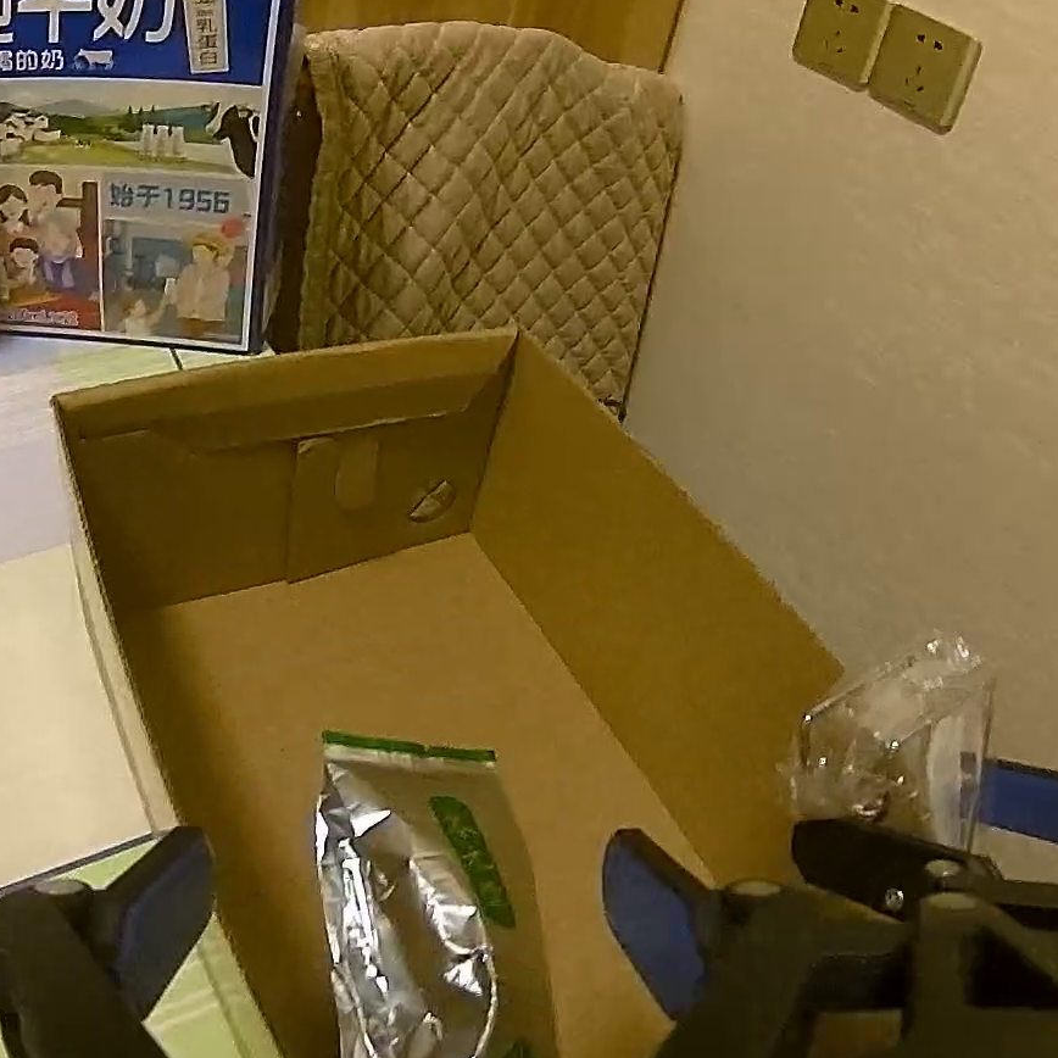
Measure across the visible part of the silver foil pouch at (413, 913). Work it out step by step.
Physical span ≈ 7.5 cm
Endpoints: (326, 923), (534, 900)
Apparent span = √((534 − 326)² + (923 − 900)²) = 209 px
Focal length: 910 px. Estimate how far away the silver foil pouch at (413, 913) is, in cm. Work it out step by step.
Depth = focal length × physical span / apparent span = 910 × 7.5 / 209 = 32.7 cm
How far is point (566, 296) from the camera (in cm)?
81.6
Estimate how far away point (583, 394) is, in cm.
37.1
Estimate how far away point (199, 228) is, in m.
0.507
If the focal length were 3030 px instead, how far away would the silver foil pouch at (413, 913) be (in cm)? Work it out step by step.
Depth = focal length × physical span / apparent span = 3030 × 7.5 / 209 = 108.7 cm
